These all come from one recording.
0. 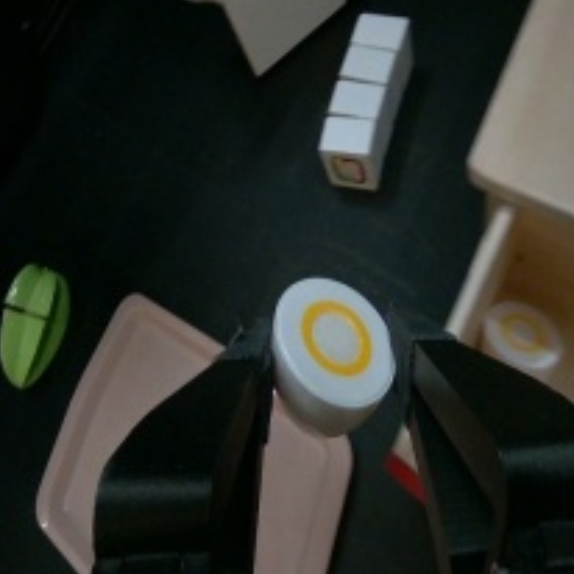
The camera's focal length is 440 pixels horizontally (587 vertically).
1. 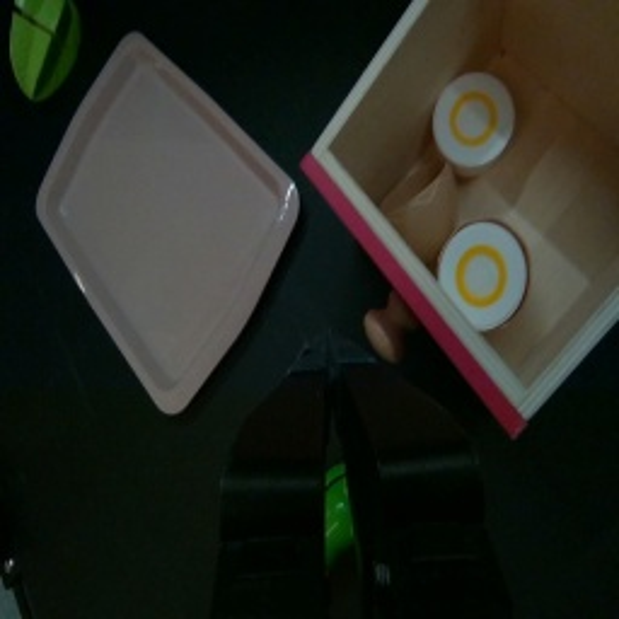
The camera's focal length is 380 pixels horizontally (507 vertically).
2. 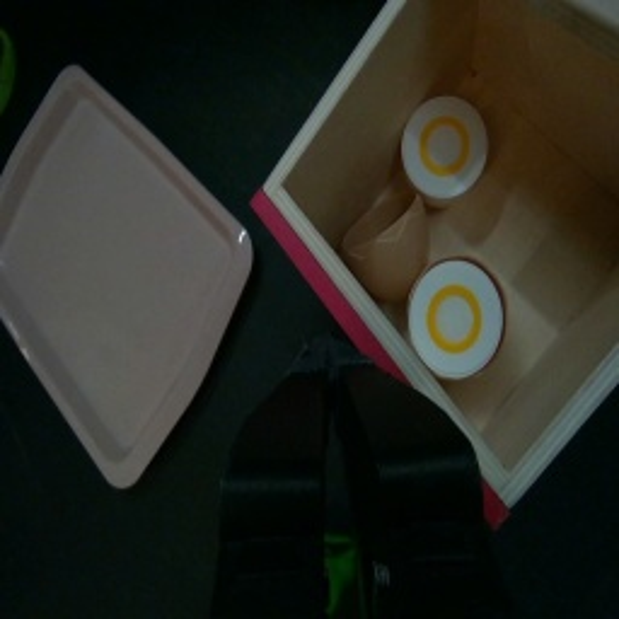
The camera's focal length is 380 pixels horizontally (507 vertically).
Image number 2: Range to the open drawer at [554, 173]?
17.6 cm
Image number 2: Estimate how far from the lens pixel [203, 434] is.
21.5 cm
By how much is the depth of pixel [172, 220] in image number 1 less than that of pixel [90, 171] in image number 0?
15.3 cm
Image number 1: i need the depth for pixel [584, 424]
17.6 cm
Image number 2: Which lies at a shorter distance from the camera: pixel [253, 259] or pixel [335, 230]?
pixel [335, 230]
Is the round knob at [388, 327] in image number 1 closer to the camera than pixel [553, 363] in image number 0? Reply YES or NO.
YES
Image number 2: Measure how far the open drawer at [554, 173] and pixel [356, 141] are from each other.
10.0 cm
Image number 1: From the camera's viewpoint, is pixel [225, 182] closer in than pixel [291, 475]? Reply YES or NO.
NO
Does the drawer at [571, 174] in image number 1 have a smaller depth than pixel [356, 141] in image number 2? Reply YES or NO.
NO
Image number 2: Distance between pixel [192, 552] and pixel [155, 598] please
3.0 cm
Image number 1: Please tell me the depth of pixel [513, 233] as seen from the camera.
17.1 cm
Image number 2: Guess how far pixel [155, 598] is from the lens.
21.0 cm
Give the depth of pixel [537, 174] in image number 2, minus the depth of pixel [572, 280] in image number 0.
-5.2 cm
